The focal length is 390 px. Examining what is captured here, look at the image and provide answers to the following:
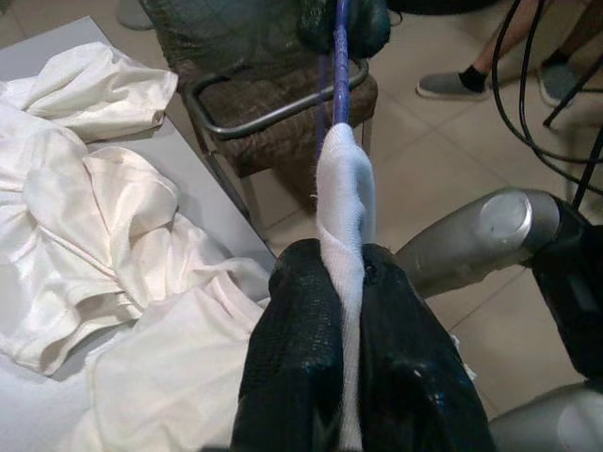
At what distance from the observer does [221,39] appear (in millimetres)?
839

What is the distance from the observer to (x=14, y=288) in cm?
32.4

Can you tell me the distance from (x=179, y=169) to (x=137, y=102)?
4.76 inches

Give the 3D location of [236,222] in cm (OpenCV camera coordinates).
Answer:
(-6.6, -0.4, 36.6)

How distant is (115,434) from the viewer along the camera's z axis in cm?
25.9

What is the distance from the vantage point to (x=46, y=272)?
12.98 inches

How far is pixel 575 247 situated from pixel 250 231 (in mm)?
326

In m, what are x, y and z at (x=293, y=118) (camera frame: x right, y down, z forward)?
(-0.026, -0.250, 0.874)

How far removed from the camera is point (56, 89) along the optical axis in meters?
0.458

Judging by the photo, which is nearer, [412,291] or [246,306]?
[412,291]

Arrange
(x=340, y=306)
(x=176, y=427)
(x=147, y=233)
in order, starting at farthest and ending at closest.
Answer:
(x=147, y=233) → (x=176, y=427) → (x=340, y=306)

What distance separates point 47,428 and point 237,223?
21.1 cm

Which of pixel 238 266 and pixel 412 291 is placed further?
pixel 238 266

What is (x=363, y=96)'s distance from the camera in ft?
2.987

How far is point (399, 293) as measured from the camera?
68mm

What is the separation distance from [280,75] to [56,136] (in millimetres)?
659

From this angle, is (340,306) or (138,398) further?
(138,398)

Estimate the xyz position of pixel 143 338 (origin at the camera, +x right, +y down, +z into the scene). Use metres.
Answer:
(-0.122, 0.084, 0.288)

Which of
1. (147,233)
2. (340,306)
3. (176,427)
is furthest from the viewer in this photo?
(147,233)

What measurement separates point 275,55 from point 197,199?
673mm

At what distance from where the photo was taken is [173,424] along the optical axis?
24.7 centimetres

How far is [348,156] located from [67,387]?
316 millimetres

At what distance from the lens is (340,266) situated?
0.072 m
